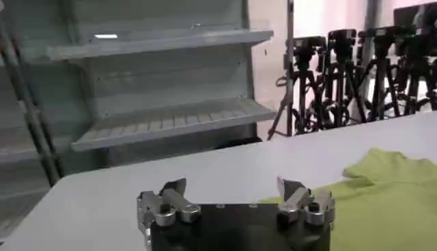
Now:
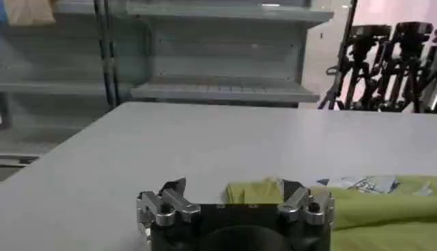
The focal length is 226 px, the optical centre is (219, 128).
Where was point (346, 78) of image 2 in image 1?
[295, 88]
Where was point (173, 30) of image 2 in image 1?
[111, 66]
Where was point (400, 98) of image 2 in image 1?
[344, 97]
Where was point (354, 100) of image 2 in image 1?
[306, 107]
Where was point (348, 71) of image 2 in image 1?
[296, 81]
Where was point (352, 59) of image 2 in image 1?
[297, 69]
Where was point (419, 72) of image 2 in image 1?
[354, 71]
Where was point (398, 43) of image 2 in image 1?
[332, 50]
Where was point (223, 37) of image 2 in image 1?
[167, 65]
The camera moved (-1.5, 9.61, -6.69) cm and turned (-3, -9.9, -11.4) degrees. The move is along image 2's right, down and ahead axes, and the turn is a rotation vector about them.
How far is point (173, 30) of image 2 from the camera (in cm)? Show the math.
Same point in image 1: (111, 66)
Lens distortion: small
Corrected for the turn = (111, 66) rotated by (3, 9.9, 11.4) degrees = (169, 42)
Shift in y = 42 - 30 = 12 px
Pixels from centre = 42 - 128 = -86 px
Depth = (focal length × move down - pixels from centre × move ahead) / shift = (226 × 9.61 - (-86) × (-6.69)) / 12 = (2171.86 - 575.34) / 12 = 1596.52 / 12 = 133.0 cm
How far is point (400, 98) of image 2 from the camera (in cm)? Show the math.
Same point in image 1: (344, 97)
Lens distortion: small
Corrected for the turn = (344, 97) rotated by (3, 9.9, 11.4) degrees = (407, 113)
Shift in y = 113 - 98 = 15 px
Pixels from centre = 113 - 128 = -15 px
Depth = (focal length × move down - pixels from centre × move ahead) / shift = (226 × 9.61 - (-15) × (-6.69)) / 15 = (2171.86 - 100.35) / 15 = 2071.51 / 15 = 138.1 cm
